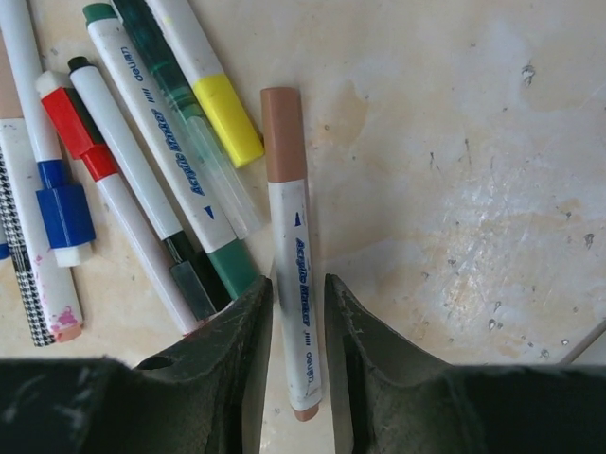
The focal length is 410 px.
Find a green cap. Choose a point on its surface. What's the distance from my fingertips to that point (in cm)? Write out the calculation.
Where the fingertips would meet: at (297, 286), depth: about 14.9 cm
Green cap: at (234, 267), depth: about 15.0 cm
Forward = object depth - fingertip depth = 15.0 - 14.9 = 0.1 cm
Right of the fingertips: about -2.3 cm
Down from the fingertips: about -0.7 cm
Total distance = sqrt(forward^2 + right^2 + down^2) = sqrt(0.1^2 + (-2.3)^2 + (-0.7)^2) = 2.4 cm
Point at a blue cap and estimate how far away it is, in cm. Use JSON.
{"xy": [64, 213], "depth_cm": 15.6}
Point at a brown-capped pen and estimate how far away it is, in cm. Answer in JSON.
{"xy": [291, 236], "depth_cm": 14.3}
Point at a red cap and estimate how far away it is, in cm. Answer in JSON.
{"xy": [70, 123], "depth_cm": 14.5}
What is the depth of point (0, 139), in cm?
15.2
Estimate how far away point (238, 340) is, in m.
0.088
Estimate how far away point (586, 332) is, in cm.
13.8
